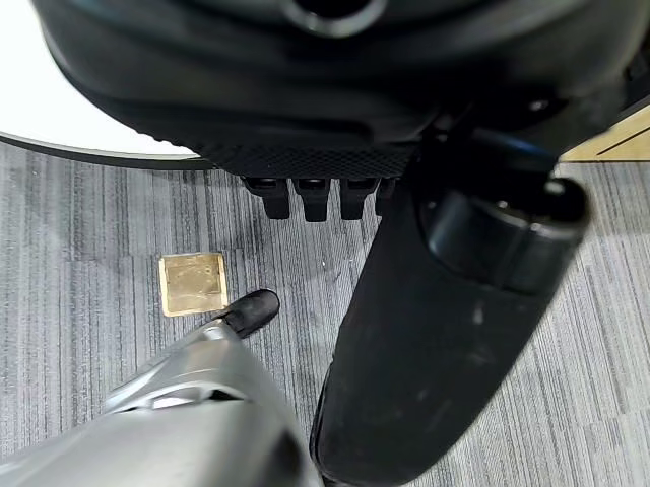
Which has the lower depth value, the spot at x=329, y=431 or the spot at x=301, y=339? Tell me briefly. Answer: The spot at x=329, y=431, by the look of it.
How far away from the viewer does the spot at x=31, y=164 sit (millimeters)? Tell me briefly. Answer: It's 607 millimetres away.
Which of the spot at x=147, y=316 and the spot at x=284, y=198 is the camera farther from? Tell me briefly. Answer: That would be the spot at x=147, y=316.
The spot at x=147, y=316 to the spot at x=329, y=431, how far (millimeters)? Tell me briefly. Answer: 645 millimetres
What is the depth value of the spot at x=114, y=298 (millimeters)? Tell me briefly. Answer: About 594 millimetres from the camera.
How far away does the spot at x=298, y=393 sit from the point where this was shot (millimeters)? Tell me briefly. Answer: The camera is 625 millimetres from the spot at x=298, y=393.
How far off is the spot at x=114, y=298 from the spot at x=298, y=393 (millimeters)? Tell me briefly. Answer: Straight line: 403 millimetres.
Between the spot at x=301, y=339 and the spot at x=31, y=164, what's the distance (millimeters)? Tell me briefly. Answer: About 645 millimetres.
